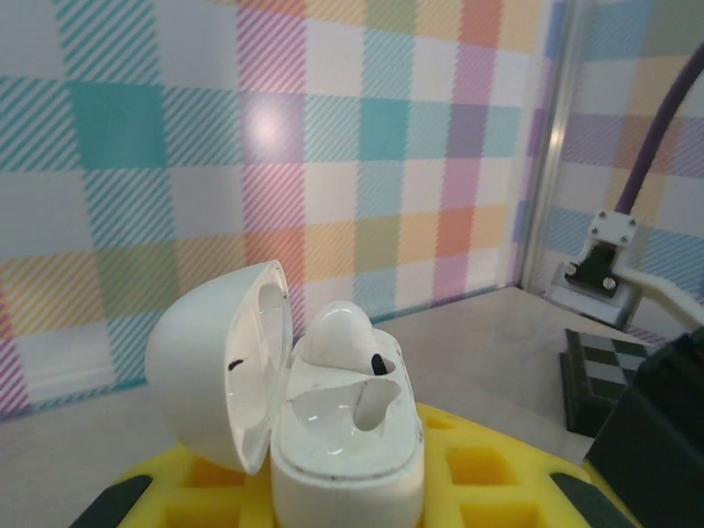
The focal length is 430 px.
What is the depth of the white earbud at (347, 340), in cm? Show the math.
Actual size ~ 1.1 cm
Endpoints: (342, 367), (354, 305)
Apparent size = sqrt((354 - 342)**2 + (367 - 305)**2) = 63 px
Depth = focal length * actual size / apparent size = 430 * 1.1 / 63 = 7.5 cm
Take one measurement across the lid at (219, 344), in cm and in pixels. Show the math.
Actual size ~ 2.8 cm
Endpoints: (200, 456), (232, 271)
Apparent size = sqrt((232 - 200)**2 + (456 - 271)**2) = 188 px
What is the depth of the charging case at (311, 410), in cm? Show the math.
Actual size ~ 4.2 cm
Endpoints: (178, 299), (422, 502)
Apparent size = sqrt((422 - 178)**2 + (502 - 299)**2) = 317 px
Depth = focal length * actual size / apparent size = 430 * 4.2 / 317 = 5.7 cm
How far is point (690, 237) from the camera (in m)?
0.673
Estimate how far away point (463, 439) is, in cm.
6.9
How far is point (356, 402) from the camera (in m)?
0.065
